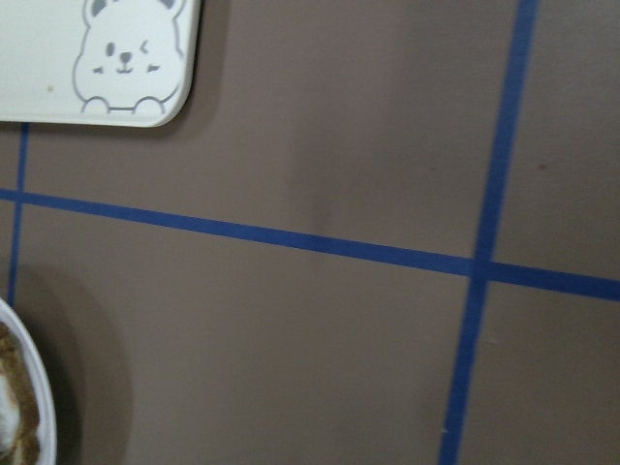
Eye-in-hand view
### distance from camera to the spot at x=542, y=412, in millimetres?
223

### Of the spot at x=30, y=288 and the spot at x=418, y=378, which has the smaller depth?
spot at x=418, y=378

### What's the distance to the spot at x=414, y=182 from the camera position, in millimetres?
247

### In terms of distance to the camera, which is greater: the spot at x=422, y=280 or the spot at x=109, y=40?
spot at x=109, y=40

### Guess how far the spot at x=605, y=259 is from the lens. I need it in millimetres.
214

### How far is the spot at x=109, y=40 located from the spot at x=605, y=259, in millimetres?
346

